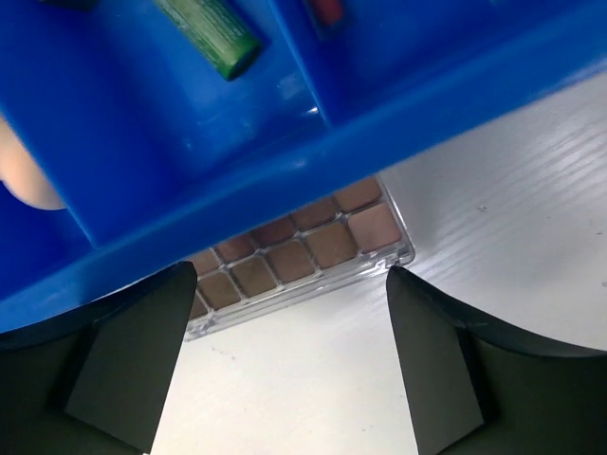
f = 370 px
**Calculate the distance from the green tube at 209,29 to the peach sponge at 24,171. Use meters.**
~0.08 m

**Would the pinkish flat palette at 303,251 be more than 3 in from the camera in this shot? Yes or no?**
yes

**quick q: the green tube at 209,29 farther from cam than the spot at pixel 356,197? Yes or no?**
no

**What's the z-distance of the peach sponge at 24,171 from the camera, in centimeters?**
~13 cm

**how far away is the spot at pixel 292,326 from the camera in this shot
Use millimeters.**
~192 mm

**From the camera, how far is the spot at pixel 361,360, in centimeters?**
~19 cm

